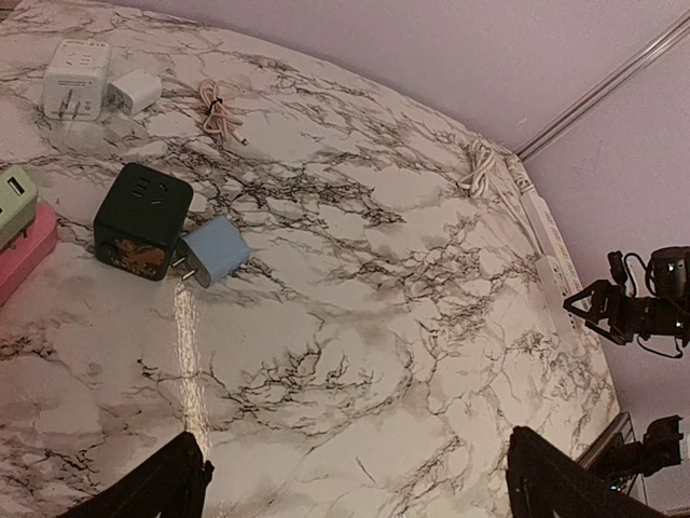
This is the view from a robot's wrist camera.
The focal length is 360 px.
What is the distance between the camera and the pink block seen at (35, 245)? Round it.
around 0.18 m
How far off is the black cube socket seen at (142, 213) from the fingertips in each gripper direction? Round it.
left 0.14 m, up 0.03 m, forward 0.14 m
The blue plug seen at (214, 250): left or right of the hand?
left
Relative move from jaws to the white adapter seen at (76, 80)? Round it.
left 0.23 m, up 0.14 m, forward 0.20 m
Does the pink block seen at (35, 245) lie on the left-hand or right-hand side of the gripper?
left
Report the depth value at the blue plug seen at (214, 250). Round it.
around 0.26 m
